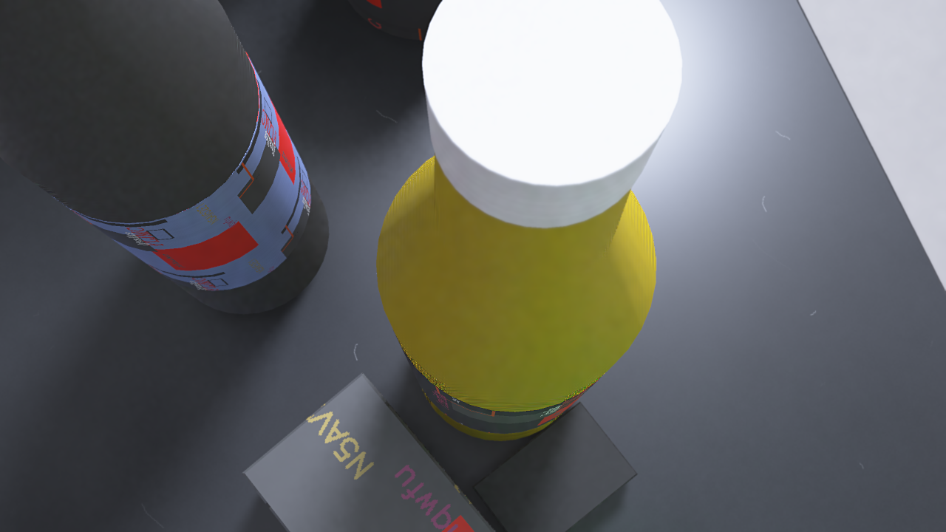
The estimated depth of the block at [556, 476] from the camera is 30.2 centimeters.
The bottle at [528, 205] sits 11.1 centimeters from the camera.
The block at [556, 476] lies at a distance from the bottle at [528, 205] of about 20.8 centimeters.
